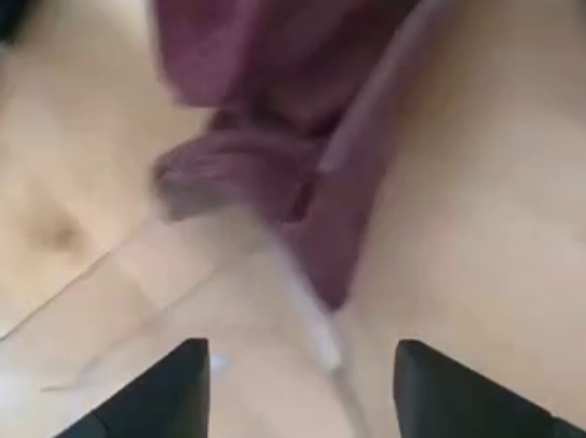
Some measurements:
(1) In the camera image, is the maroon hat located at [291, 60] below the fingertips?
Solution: No.
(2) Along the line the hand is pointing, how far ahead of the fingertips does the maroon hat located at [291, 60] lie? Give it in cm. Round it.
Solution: Something like 19 centimeters.
